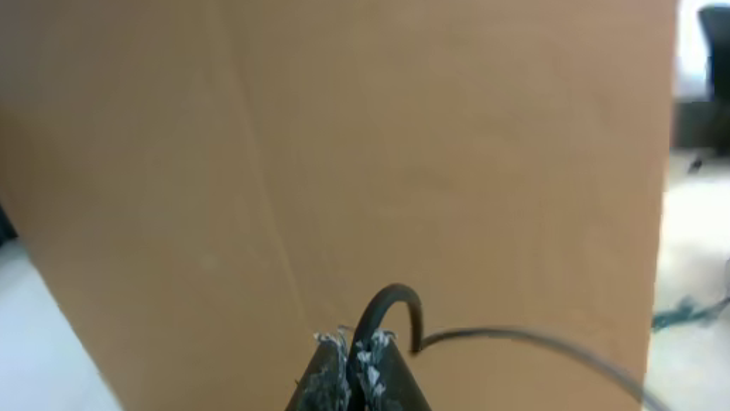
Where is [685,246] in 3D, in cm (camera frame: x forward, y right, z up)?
(232.7, 160.3, -20.6)

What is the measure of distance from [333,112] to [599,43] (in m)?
0.24

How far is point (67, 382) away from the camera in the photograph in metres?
0.69

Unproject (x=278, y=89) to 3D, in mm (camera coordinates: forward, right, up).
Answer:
(452, -85, 114)

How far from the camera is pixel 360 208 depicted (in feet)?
1.63

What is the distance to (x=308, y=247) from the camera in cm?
53.6

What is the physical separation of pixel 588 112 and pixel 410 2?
7.17 inches

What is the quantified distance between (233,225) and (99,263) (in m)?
0.23

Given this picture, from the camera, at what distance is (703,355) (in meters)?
1.75

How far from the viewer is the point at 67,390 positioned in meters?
0.69

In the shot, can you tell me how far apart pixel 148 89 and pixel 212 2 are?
12.2 centimetres

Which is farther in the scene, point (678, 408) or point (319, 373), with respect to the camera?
point (678, 408)

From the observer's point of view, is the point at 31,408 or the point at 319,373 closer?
the point at 319,373

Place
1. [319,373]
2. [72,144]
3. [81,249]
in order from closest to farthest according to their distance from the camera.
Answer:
[319,373] < [72,144] < [81,249]

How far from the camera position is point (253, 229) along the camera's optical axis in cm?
53.9

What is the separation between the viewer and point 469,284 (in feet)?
1.69

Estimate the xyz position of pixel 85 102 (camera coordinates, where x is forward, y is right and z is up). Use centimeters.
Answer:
(49.9, -31.1, 11.5)

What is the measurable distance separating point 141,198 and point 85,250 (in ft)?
0.48

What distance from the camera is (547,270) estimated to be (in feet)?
1.60

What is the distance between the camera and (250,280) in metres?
0.58

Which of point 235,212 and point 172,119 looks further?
point 235,212

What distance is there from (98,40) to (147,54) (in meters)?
0.06

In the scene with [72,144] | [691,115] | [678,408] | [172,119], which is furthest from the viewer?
[691,115]
